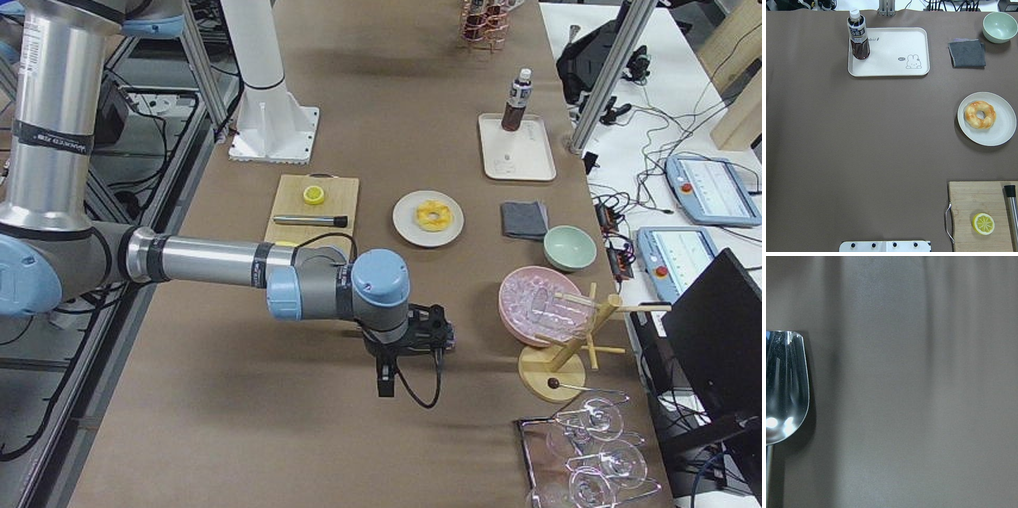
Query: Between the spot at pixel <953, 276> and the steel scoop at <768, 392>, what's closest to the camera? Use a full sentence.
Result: Of the spot at pixel <953, 276> and the steel scoop at <768, 392>, the one in front from the camera's view is the steel scoop at <768, 392>.
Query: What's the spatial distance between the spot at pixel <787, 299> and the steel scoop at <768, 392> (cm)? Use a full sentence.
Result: distance from the spot at pixel <787, 299> to the steel scoop at <768, 392> is roughly 13.0 cm
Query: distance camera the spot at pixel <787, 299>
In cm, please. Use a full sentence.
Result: The picture puts the spot at pixel <787, 299> at a depth of 32.5 cm.
